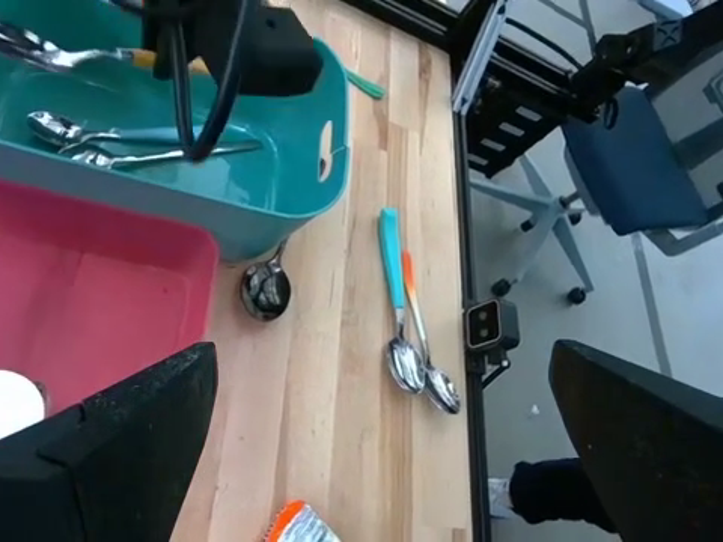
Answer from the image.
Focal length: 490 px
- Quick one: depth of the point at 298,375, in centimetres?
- 40.9 cm
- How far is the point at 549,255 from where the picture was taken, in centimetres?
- 194.8 cm
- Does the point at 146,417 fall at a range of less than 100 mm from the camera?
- yes
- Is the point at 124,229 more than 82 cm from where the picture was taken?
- no
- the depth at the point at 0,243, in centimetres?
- 33.9 cm
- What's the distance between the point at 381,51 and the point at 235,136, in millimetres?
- 271 mm
